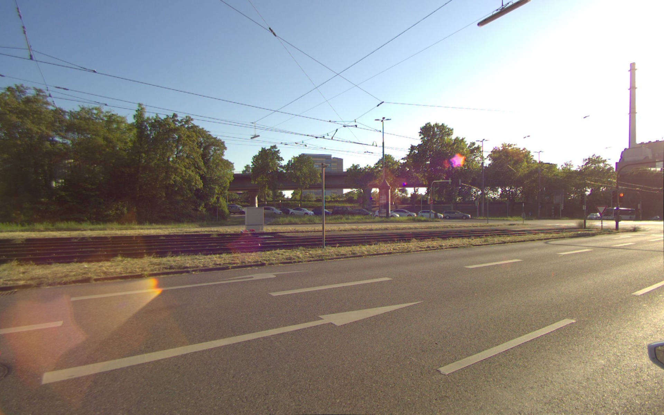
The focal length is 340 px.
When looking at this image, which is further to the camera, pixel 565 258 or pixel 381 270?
pixel 565 258

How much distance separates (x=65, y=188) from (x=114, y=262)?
28.1 m

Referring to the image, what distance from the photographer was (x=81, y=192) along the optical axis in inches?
1221

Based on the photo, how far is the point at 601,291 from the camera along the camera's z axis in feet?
21.3

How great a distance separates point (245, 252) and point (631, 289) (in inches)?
358

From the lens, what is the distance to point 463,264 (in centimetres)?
933

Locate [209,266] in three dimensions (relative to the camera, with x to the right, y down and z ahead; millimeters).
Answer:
(-3231, 1394, 8817)

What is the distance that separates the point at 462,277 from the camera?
747 centimetres

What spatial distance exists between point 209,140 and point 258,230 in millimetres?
23977

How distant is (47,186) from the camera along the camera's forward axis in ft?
95.8

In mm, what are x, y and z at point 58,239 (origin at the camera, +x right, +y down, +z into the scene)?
(-12474, 1287, 15416)

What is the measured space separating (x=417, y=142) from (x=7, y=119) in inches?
2296

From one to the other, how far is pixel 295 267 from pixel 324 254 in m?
2.32

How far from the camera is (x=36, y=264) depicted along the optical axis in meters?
8.06

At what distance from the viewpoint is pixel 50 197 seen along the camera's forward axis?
2908 cm

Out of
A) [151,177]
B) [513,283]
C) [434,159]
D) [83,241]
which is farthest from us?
[434,159]

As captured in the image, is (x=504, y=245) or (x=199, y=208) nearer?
(x=504, y=245)

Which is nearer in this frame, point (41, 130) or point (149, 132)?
point (41, 130)

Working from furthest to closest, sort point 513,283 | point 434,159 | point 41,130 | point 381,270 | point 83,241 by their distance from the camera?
1. point 434,159
2. point 41,130
3. point 83,241
4. point 381,270
5. point 513,283

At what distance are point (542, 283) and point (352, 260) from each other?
481cm

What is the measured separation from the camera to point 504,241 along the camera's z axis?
54.3 ft

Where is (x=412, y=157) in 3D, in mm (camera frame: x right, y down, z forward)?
(15120, -9754, 66197)

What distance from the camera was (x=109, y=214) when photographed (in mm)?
30860
